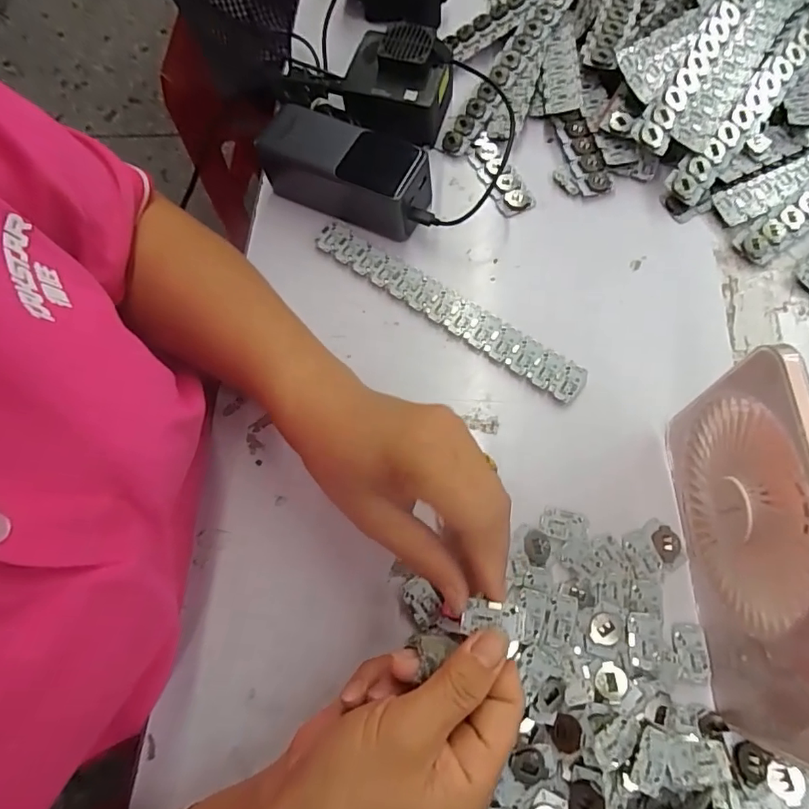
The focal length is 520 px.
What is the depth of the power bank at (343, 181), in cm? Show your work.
Endpoints: (257, 138), (431, 204)
Physical size ≈ 14.5 cm
Size in pixels = sqrt((431 - 257)^2 + (204 - 138)^2) = 186 px
Depth = focal length * physical size / size in pixels = 520 * 14.5 / 186 = 40.5 cm
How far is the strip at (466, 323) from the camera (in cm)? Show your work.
Endpoints: (322, 231), (581, 391)
Physical size ≈ 22.8 cm
Size in pixels = sqrt((581 - 322)^2 + (391 - 231)^2) = 304 px
Depth = focal length * physical size / size in pixels = 520 * 22.8 / 304 = 39.0 cm
